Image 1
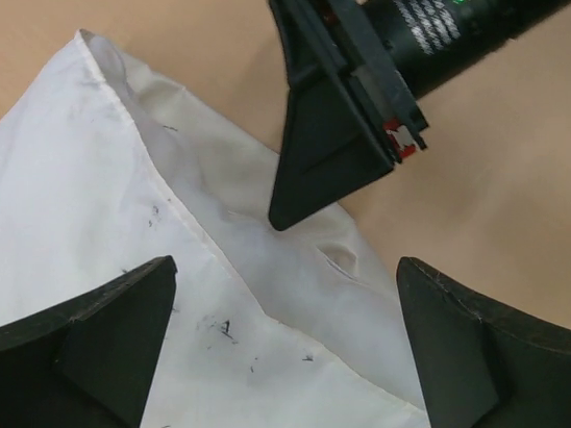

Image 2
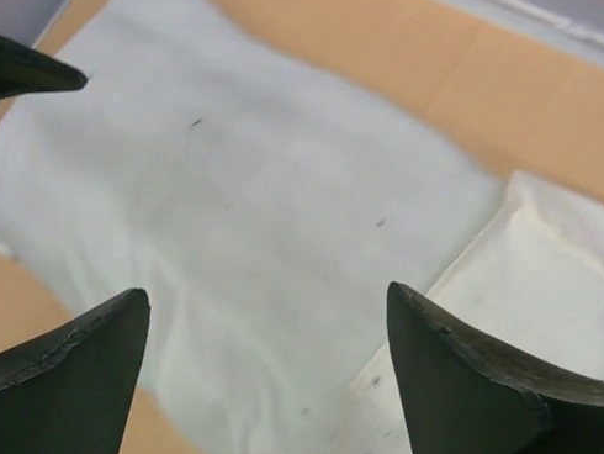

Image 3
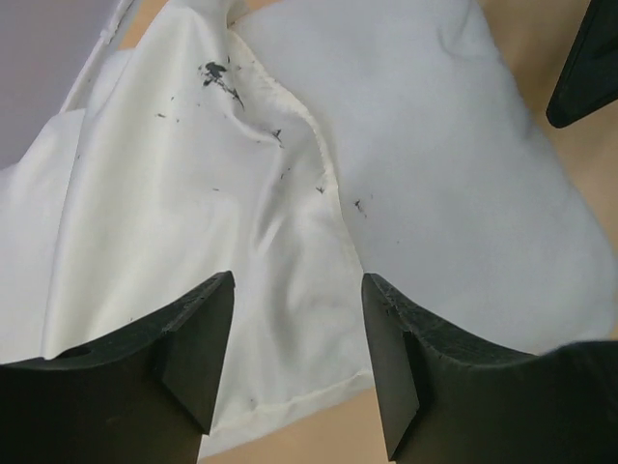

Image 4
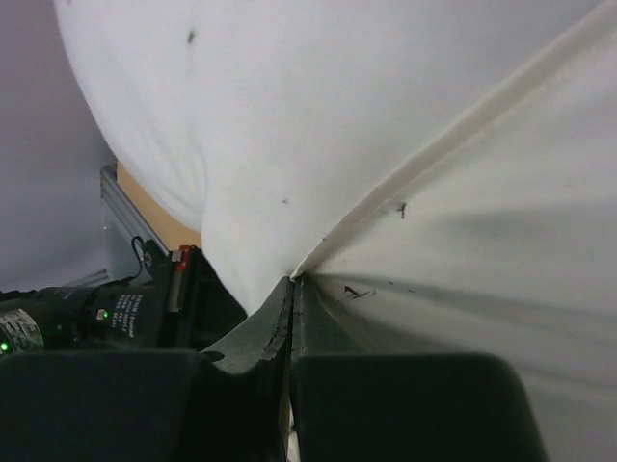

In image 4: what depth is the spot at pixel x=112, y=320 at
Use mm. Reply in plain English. Roughly 260 millimetres.
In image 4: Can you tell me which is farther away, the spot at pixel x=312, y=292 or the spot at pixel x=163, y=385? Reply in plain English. The spot at pixel x=312, y=292 is the farther one.
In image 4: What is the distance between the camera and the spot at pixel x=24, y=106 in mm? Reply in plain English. About 556 millimetres from the camera.
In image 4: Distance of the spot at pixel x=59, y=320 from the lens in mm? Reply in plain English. Roughly 252 millimetres from the viewpoint.
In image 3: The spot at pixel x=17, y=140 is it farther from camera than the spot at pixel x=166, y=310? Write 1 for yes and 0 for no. 1
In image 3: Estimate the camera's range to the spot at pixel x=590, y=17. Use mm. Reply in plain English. It's 181 millimetres away.
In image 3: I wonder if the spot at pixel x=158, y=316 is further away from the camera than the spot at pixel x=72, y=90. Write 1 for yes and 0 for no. 0
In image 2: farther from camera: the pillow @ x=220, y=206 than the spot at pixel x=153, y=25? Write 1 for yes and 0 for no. 0
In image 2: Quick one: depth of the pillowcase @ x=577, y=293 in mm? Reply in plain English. The depth is 273 millimetres.
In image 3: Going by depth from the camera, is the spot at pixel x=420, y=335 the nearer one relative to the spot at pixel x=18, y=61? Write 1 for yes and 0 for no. 1
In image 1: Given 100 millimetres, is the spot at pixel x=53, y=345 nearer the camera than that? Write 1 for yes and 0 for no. 1
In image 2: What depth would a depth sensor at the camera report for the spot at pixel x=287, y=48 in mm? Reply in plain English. Roughly 541 millimetres.
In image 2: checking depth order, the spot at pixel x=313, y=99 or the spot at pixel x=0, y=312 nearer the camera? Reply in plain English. The spot at pixel x=313, y=99 is the nearer one.
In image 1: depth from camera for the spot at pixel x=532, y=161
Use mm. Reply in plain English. That's 356 millimetres.
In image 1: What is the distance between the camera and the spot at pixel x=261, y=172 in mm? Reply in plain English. Roughly 358 millimetres from the viewpoint.
